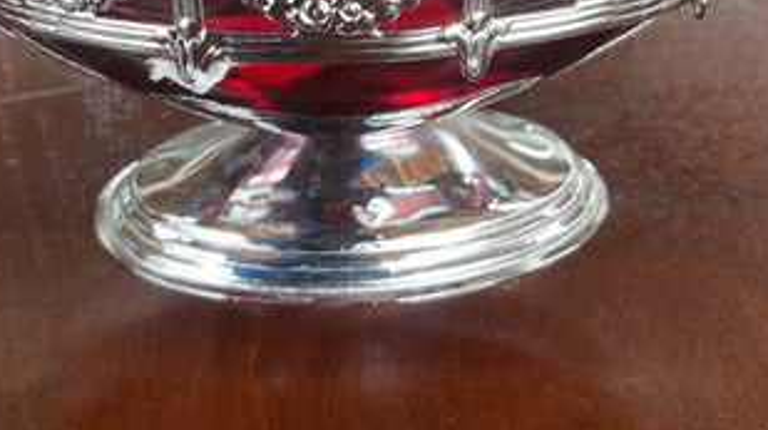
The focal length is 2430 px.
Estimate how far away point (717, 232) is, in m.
0.35
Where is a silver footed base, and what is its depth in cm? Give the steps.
Position in the image: (351, 210)
Edge pixels: (98, 219), (605, 200)
Span in pixels = √((605 - 98)² + (219 - 200)²) = 507 px
Actual span ≈ 7.1 cm
Distance = focal length · actual span / span in pixels = 2430 · 7.1 / 507 = 34.0 cm
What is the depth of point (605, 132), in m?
0.38
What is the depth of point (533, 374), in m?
0.32
